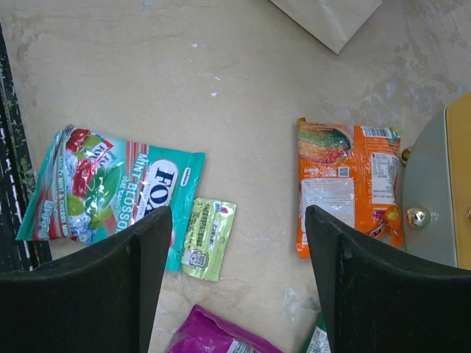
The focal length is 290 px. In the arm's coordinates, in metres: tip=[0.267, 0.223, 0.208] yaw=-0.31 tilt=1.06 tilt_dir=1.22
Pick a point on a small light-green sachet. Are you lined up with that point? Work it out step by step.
Small light-green sachet: pixel (207, 237)
Going straight down, the gripper lands at: (226, 220)
Offset right in the picture ≈ -0.021 m
Offset up in the picture ≈ -0.019 m
Picture right, in the arm's axes = (cos(yaw), sin(yaw)) = (cos(-0.31), sin(-0.31)) = (0.952, -0.305)
Picture up, in the arm's axes = (-sin(yaw), cos(yaw)) = (0.305, 0.952)
Move = offset right × picture right + offset up × picture up = -0.021 × (0.952, -0.305) + (-0.019) × (0.305, 0.952) = (-0.026, -0.012) m
New position = tip + move = (0.267, 0.223) + (-0.026, -0.012) = (0.241, 0.211) m
Length of the move = √((-0.026)² + (-0.012)²) = 0.029 m
Lined up (within 0.02 m)? 0.029 ≥ 0.02, so no
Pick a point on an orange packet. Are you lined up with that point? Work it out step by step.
Orange packet: pixel (346, 184)
Going straight down, the gripper lands at: (226, 220)
Offset right in the picture ≈ 0.135 m
Offset up in the picture ≈ 0.039 m
Picture right, in the arm's axes = (cos(yaw), sin(yaw)) = (cos(-0.31), sin(-0.31)) = (0.952, -0.305)
Picture up, in the arm's axes = (-sin(yaw), cos(yaw)) = (0.305, 0.952)
Move = offset right × picture right + offset up × picture up = 0.135 × (0.952, -0.305) + 0.039 × (0.305, 0.952) = (0.140, -0.004) m
New position = tip + move = (0.267, 0.223) + (0.140, -0.004) = (0.407, 0.219) m
Length of the move = √(0.140² + (-0.004)²) = 0.140 m
Lined up (within 0.02 m)? 0.140 ≥ 0.02, so no
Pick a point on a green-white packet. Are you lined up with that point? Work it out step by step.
Green-white packet: pixel (316, 342)
Going straight down, the gripper lands at: (226, 220)
Offset right in the picture ≈ 0.096 m
Offset up in the picture ≈ -0.129 m
Picture right, in the arm's axes = (cos(yaw), sin(yaw)) = (cos(-0.31), sin(-0.31)) = (0.952, -0.305)
Picture up, in the arm's axes = (-sin(yaw), cos(yaw)) = (0.305, 0.952)
Move = offset right × picture right + offset up × picture up = 0.096 × (0.952, -0.305) + (-0.129) × (0.305, 0.952) = (0.052, -0.152) m
New position = tip + move = (0.267, 0.223) + (0.052, -0.152) = (0.319, 0.071) m
Length of the move = √(0.052² + (-0.152)²) = 0.161 m
Lined up (within 0.02 m)? 0.161 ≥ 0.02, so no
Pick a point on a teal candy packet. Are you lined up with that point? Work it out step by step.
Teal candy packet: pixel (111, 184)
Going straight down, the gripper lands at: (226, 220)
Offset right in the picture ≈ -0.124 m
Offset up in the picture ≈ 0.037 m
Picture right, in the arm's axes = (cos(yaw), sin(yaw)) = (cos(-0.31), sin(-0.31)) = (0.952, -0.305)
Picture up, in the arm's axes = (-sin(yaw), cos(yaw)) = (0.305, 0.952)
Move = offset right × picture right + offset up × picture up = -0.124 × (0.952, -0.305) + 0.037 × (0.305, 0.952) = (-0.107, 0.073) m
New position = tip + move = (0.267, 0.223) + (-0.107, 0.073) = (0.160, 0.296) m
Length of the move = √((-0.107)² + 0.073²) = 0.130 m
Lined up (within 0.02 m)? 0.130 ≥ 0.02, so no
